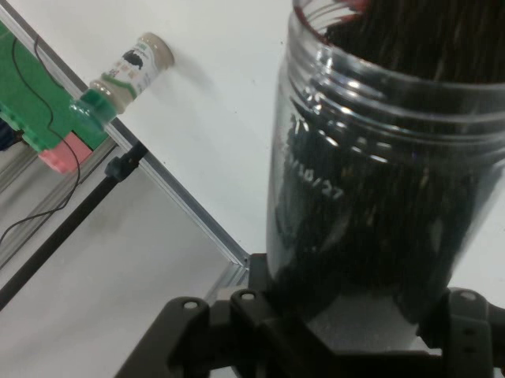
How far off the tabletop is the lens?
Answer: 8.7 inches
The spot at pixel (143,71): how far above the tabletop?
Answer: 1.4 inches
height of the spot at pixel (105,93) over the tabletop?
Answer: 3.0 inches
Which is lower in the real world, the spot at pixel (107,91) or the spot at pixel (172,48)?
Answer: the spot at pixel (172,48)
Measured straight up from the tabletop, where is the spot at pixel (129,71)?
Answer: 1.8 inches
